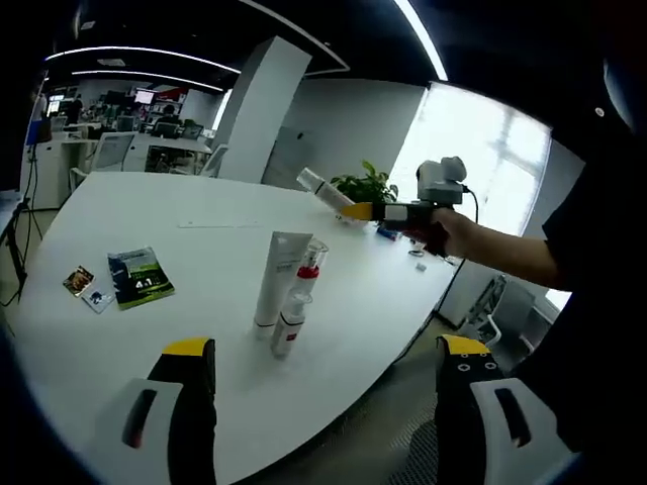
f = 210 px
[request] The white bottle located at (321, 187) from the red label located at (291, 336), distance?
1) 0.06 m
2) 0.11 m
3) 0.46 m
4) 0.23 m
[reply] 4
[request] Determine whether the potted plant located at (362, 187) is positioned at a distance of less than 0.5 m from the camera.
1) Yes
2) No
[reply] 2
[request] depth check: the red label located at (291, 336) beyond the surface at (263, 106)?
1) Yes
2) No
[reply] 2
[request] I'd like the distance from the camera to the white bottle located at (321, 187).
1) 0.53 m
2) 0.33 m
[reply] 2
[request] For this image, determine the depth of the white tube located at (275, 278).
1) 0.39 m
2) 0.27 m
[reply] 2
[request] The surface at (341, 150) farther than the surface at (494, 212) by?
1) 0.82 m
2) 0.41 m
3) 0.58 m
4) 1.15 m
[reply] 4
